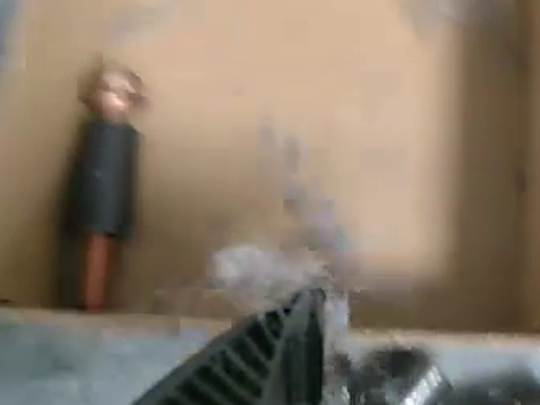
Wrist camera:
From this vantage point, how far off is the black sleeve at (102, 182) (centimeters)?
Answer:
22.6 cm
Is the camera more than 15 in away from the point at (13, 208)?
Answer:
No
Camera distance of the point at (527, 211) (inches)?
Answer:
8.8 in
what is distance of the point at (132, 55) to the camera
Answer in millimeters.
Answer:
258 mm
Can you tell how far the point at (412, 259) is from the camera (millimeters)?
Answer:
227 mm
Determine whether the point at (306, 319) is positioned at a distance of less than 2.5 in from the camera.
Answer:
No
